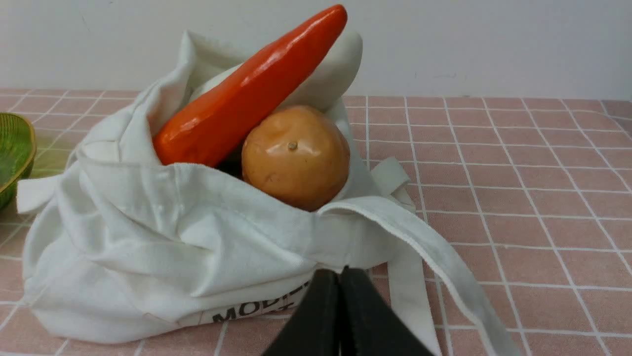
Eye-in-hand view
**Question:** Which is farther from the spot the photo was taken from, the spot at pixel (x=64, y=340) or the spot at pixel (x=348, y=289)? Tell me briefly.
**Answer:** Farther: the spot at pixel (x=64, y=340)

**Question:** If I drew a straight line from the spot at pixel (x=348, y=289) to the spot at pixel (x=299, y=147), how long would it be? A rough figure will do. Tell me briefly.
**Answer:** Roughly 15 cm.

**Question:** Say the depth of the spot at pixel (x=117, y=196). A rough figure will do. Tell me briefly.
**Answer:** I'd say 23 cm.

